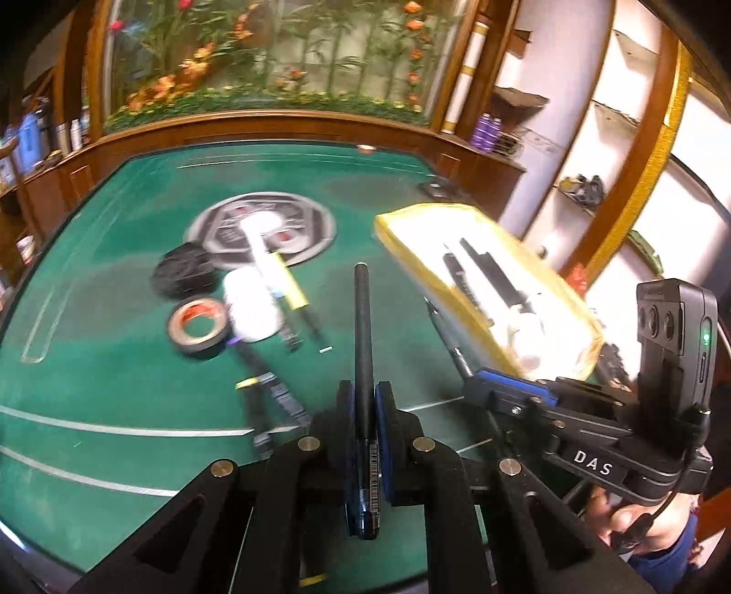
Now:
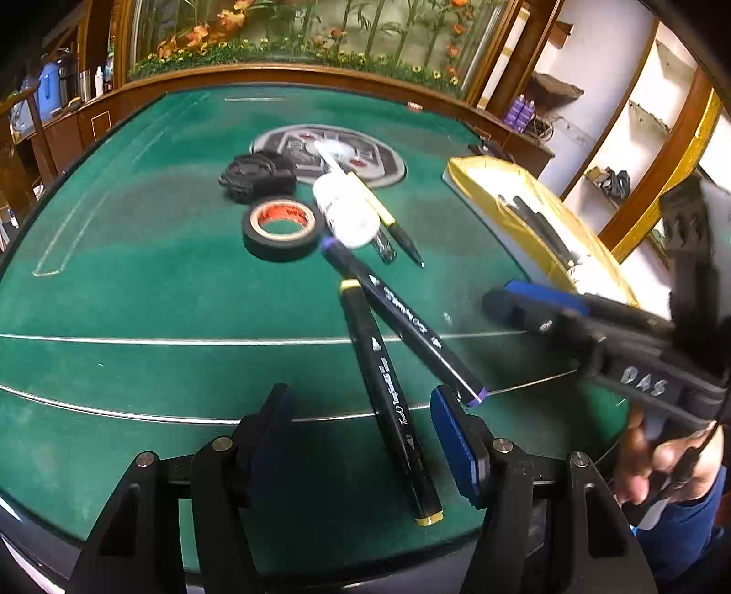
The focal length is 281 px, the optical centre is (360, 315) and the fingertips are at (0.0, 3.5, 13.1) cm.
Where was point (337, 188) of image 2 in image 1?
[242, 284]
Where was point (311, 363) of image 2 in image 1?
[217, 452]
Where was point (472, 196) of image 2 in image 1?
[398, 254]
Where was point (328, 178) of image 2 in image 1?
[237, 273]
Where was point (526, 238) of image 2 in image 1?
[448, 297]
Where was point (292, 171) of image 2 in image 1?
[211, 263]
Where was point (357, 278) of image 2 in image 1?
[254, 376]
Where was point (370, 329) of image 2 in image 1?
[258, 425]
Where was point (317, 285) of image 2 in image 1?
[224, 381]
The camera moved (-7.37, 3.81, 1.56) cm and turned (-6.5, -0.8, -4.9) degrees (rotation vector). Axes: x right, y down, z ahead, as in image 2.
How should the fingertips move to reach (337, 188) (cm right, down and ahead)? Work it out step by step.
Match in image 1: (242, 284)
Lens distortion: too large to triangulate
Depth by eye ≈ 19.3 cm
Right of the camera ≈ -1.7 cm
Down from the camera ≈ -9.4 cm
Offset = (right, down, depth) - fingertips = (-1.7, -9.4, 19.3) - (0.0, 3.5, 13.1) = (-1.7, -12.9, 6.2) cm
Between the fingers? no
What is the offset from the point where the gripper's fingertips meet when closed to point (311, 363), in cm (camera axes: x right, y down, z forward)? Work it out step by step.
Match in image 1: (217, 452)
Lens distortion: too large to triangulate
Depth by eye ≈ 15.0 cm
Right of the camera = (x - centre x) * depth / focal length = (311 - 360) * 15.0 / 281 = -2.6 cm
Down from the camera = (y - centre y) * depth / focal length = (363 - 315) * 15.0 / 281 = 2.6 cm
Offset = (right, down, depth) - fingertips = (-2.6, 2.6, 15.0) - (0.0, 3.5, 13.1) = (-2.6, -0.9, 1.9) cm
Between the fingers? no
